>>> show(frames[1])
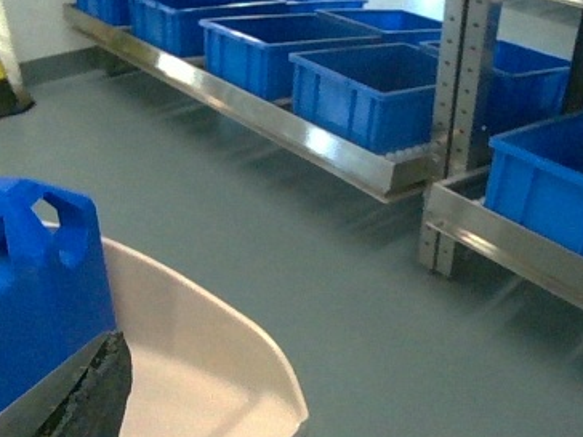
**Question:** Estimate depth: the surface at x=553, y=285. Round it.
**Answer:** 4 ft

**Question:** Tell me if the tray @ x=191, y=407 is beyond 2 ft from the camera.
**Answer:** no

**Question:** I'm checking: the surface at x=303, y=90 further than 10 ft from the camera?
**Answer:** no

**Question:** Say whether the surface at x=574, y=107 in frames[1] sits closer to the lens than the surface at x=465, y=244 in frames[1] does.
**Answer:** no

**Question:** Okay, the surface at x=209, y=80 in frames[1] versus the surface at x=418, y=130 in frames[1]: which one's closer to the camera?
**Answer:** the surface at x=418, y=130 in frames[1]

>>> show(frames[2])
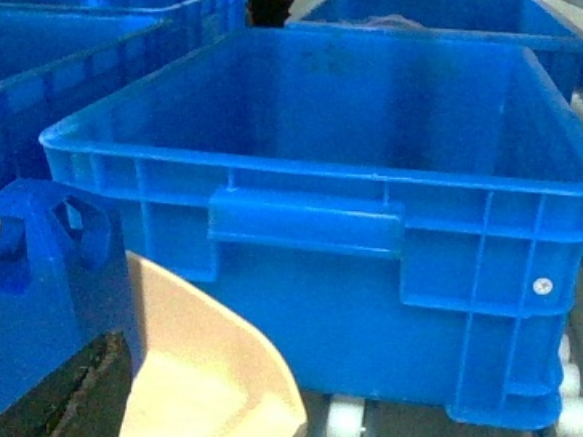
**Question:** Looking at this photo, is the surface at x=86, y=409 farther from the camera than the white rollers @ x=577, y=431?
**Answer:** no

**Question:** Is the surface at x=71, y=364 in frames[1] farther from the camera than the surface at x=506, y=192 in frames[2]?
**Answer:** no

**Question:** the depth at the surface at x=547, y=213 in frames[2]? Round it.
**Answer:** 1 ft

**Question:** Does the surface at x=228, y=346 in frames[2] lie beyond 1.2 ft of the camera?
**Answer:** no

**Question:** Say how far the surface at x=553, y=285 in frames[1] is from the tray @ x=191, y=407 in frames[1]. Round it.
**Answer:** 4 ft

